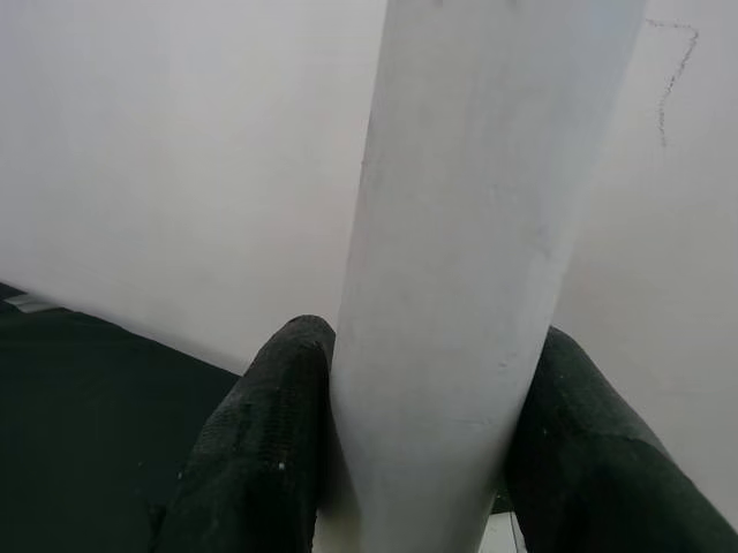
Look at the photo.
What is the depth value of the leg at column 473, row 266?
The depth is 2.4 inches.
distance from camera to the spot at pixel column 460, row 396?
Looks like 2.5 inches.
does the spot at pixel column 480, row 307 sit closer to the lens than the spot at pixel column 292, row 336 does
yes
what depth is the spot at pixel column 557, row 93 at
Estimated at 2.2 inches.
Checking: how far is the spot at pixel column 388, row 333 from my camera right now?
About 2.6 inches from the camera.
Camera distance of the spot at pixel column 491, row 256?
Maybe 2.4 inches.
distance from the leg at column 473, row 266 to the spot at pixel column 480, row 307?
Looks like 0.2 inches.
